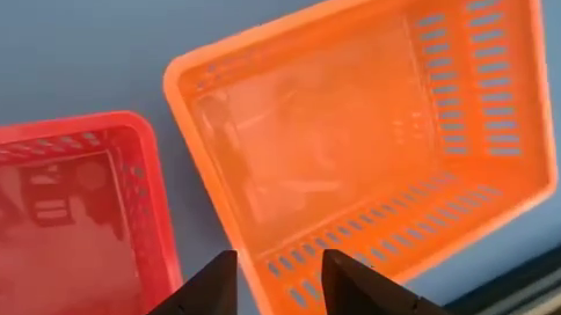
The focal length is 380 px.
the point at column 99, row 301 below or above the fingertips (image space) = below
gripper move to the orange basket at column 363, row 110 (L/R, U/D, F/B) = 5.1 centimetres right, 3.1 centimetres up, 9.9 centimetres forward
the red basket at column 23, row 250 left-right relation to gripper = left
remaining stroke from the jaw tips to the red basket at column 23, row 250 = 3.9 centimetres
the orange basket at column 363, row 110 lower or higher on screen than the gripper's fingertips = higher
